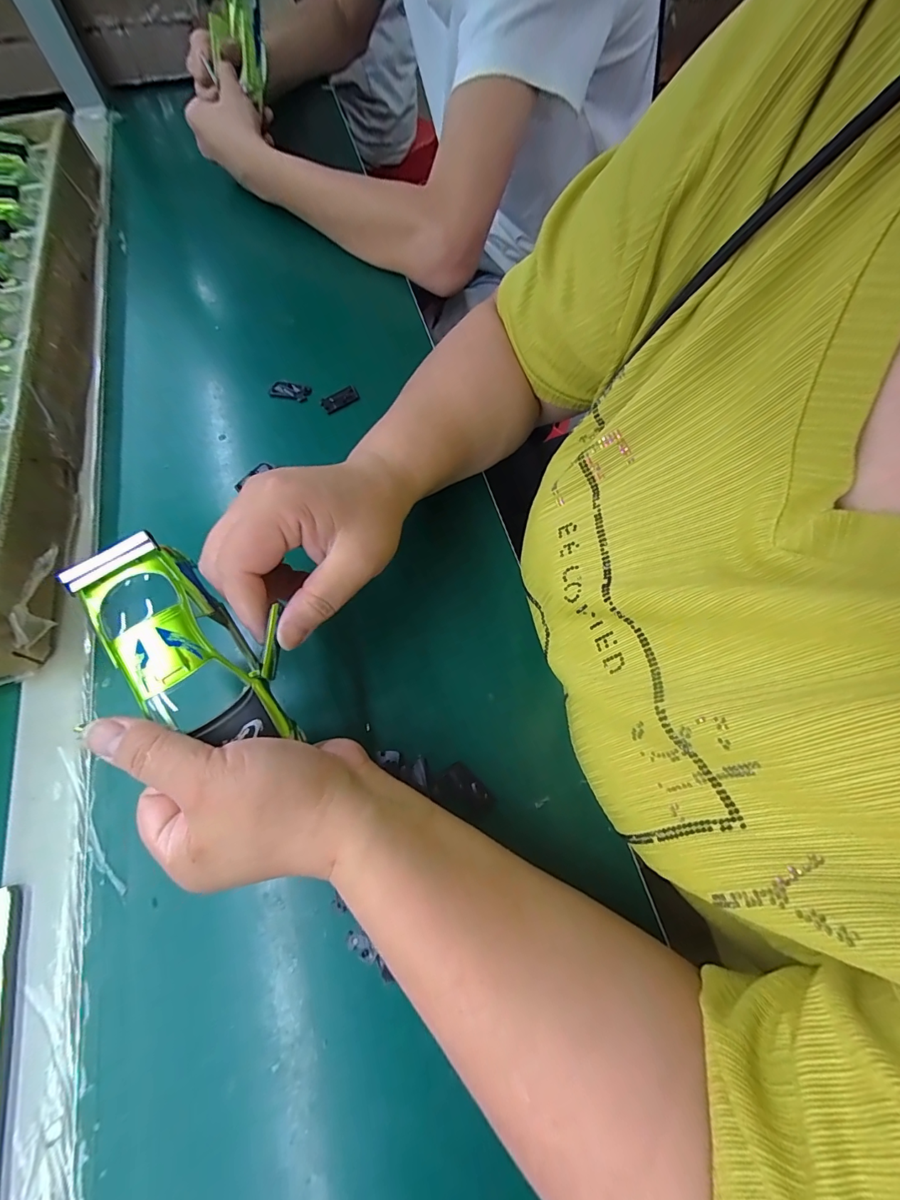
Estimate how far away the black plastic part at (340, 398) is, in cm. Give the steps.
Opposite edges: (323, 408), (357, 391)
Actual span ~ 3.5 cm
Span in pixels = sqrt((357 - 323)**2 + (408 - 391)**2) = 38 px
Focal length ~ 440 px
Depth = focal length * actual span / span in pixels = 440 * 3.5 / 38 = 40.5 cm
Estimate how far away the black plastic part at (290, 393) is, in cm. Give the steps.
Opposite edges: (270, 387), (310, 395)
Actual span ~ 3.7 cm
Span in pixels = sqrt((310 - 270)**2 + (395 - 387)**2) = 41 px
Depth = focal length * actual span / span in pixels = 440 * 3.7 / 41 = 39.7 cm
